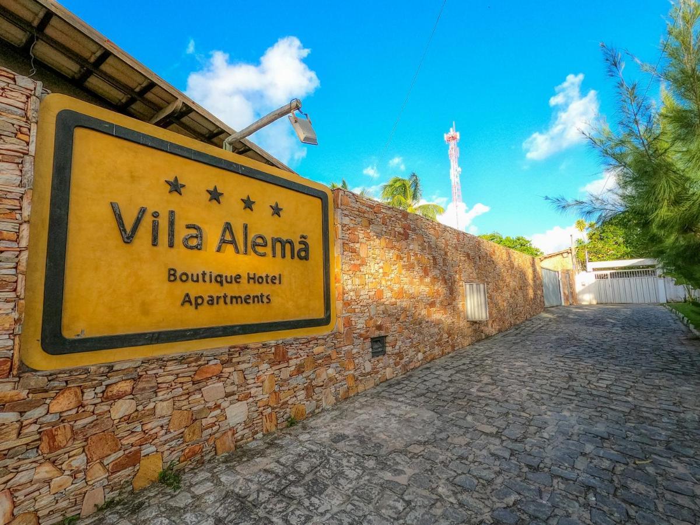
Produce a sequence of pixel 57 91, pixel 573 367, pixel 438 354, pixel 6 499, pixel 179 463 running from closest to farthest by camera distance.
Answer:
pixel 6 499, pixel 179 463, pixel 57 91, pixel 573 367, pixel 438 354

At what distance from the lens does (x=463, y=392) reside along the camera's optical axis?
16.4 ft

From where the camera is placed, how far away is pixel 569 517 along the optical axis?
226cm

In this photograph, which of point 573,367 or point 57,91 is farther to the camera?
point 573,367

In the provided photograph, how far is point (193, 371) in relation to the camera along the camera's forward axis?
323 centimetres

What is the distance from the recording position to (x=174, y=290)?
315cm

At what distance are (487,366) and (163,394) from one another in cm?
630

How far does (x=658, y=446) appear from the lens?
3152mm

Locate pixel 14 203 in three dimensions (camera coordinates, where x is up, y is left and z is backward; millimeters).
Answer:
(480, 2718, -2326)

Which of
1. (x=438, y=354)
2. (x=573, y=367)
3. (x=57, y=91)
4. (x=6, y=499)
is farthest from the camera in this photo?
(x=438, y=354)

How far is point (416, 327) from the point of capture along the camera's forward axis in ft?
22.5

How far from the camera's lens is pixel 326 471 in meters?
2.96

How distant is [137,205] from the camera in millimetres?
2971

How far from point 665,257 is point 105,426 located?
9.61 metres

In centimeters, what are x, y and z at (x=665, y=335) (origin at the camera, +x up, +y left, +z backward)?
(-222, -958, -871)

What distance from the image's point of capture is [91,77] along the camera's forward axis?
364 cm

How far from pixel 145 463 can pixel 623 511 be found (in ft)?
13.9

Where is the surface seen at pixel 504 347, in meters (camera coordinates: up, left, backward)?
(-2.48, -4.48, -8.34)

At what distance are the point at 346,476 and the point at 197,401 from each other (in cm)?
181

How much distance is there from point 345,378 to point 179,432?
2.62 metres

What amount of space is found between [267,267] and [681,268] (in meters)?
8.26

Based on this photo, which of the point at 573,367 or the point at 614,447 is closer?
the point at 614,447
